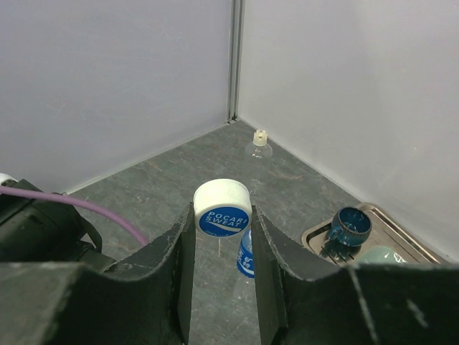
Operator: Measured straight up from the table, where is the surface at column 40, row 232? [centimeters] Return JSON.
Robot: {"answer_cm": 35}
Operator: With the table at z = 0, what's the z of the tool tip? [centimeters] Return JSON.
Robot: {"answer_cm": 46}
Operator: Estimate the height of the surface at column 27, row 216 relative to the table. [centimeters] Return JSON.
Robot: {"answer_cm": 36}
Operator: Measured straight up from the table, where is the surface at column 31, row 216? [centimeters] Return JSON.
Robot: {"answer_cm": 36}
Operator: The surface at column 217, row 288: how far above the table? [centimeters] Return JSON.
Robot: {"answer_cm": 0}
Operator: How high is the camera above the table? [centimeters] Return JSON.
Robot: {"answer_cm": 57}
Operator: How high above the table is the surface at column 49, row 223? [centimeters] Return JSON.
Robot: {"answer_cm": 35}
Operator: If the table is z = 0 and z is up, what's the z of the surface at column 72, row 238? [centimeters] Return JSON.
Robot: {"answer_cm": 32}
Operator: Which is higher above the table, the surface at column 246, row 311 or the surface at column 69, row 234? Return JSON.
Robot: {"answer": "surface at column 69, row 234"}
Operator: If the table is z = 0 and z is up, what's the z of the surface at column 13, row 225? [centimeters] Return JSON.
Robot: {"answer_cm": 37}
